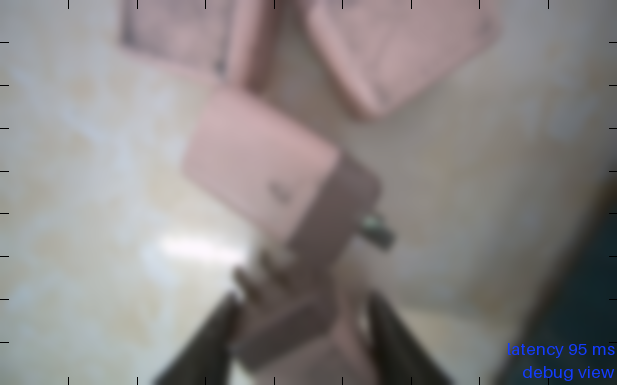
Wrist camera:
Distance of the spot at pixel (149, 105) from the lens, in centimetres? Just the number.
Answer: 8.6
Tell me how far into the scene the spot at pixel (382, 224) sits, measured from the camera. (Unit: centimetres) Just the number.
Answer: 8.7
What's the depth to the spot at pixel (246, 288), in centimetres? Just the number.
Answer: 8.7
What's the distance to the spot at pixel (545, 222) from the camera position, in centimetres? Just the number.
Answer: 8.5
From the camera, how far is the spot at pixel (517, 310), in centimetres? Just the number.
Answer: 9.4
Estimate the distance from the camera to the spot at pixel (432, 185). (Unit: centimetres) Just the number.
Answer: 8.5
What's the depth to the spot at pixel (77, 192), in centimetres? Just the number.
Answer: 9.7
